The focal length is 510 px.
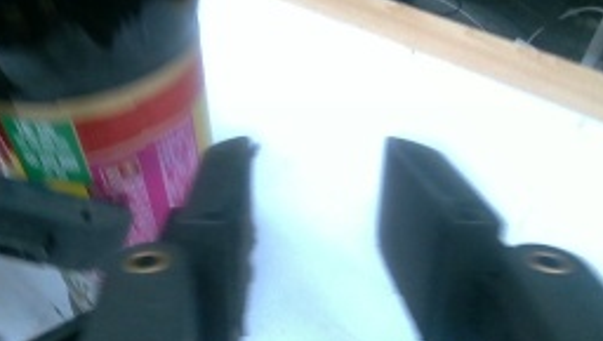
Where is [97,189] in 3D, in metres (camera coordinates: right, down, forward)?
(-0.051, 0.005, 0.126)

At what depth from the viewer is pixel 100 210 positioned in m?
0.125

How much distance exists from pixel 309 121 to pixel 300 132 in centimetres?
1.3

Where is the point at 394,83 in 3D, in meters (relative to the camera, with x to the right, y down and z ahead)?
(0.063, -0.059, 0.351)

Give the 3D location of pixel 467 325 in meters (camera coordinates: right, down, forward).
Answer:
(0.025, 0.024, 0.080)

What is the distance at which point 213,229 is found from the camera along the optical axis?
0.075m

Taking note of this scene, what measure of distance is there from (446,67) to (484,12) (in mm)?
1637

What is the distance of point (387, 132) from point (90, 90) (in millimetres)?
225

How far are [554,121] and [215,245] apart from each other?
30.9 centimetres

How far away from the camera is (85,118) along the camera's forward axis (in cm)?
11.3

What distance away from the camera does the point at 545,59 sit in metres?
0.410

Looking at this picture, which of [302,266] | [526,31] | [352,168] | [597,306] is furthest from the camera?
[526,31]

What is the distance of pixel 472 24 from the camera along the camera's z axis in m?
1.834

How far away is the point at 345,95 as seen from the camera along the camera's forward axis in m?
0.338

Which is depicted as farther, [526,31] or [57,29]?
[526,31]

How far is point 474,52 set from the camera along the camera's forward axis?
0.414 metres

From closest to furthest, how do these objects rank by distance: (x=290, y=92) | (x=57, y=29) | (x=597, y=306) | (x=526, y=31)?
1. (x=597, y=306)
2. (x=57, y=29)
3. (x=290, y=92)
4. (x=526, y=31)

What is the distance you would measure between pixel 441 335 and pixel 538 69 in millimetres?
372

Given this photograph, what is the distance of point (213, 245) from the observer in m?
0.074

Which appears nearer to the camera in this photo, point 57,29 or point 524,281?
point 524,281

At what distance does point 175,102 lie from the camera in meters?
0.125

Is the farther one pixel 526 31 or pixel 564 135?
pixel 526 31

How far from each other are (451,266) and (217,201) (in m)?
0.037
